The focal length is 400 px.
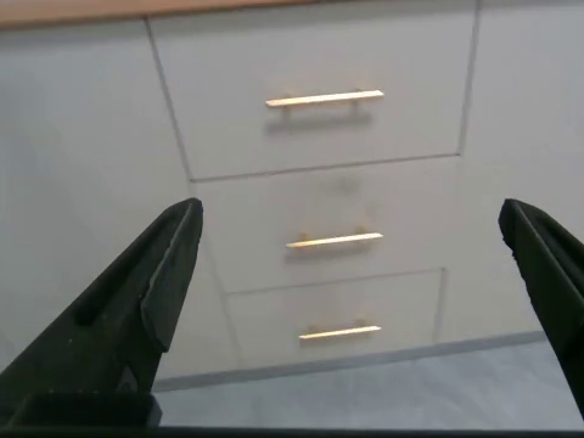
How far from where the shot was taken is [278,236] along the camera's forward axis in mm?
679

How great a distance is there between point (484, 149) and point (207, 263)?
0.498m

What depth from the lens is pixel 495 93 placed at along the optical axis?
0.558 meters

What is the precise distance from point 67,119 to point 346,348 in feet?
2.221

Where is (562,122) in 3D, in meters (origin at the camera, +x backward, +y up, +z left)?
(-0.592, 0.153, -0.428)

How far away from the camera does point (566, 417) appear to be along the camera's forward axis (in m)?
0.764

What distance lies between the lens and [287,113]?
557 mm

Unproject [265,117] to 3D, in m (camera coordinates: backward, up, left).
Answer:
(-0.558, 0.141, 0.035)

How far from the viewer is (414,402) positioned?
2.691 ft

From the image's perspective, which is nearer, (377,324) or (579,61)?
(579,61)

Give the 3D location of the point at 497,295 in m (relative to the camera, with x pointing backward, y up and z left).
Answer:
(-0.816, -0.163, -0.439)

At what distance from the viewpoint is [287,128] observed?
569mm

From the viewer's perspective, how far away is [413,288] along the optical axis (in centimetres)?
77.8

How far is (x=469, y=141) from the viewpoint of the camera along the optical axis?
0.601m

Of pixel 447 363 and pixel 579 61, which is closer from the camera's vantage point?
pixel 579 61

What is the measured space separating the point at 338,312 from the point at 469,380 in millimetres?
339

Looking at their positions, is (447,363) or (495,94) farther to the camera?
(447,363)

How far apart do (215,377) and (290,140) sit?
589 mm

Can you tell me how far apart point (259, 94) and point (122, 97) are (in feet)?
0.577

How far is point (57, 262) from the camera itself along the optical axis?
678 millimetres

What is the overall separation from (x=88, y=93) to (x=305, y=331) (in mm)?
570
